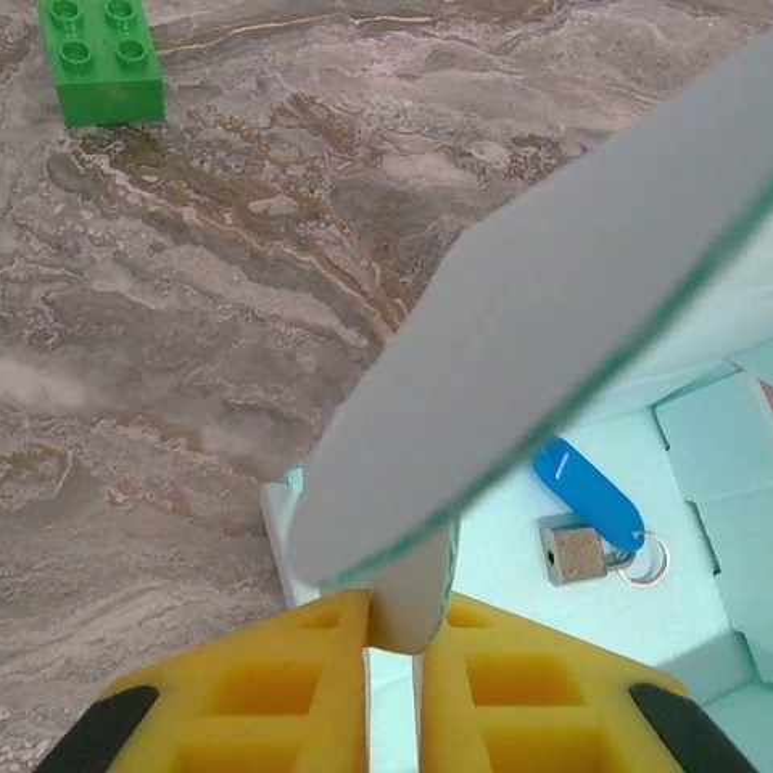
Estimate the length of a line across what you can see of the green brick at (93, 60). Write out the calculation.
Actual span ≈ 3.1 cm
Edge pixels: (50, 64), (154, 55)
Span in the image = √((154 − 50)² + (64 − 55)²) = 104 px
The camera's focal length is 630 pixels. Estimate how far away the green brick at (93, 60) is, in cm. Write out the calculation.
Distance from the camera = focal length × actual span / span in the image = 630 × 3.1 / 104 = 18.8 cm
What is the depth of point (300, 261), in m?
0.21
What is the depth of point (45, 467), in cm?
17.3
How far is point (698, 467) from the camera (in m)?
0.22
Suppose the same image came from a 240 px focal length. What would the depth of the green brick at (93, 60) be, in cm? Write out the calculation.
Distance from the camera = focal length × actual span / span in the image = 240 × 3.1 / 104 = 7.2 cm
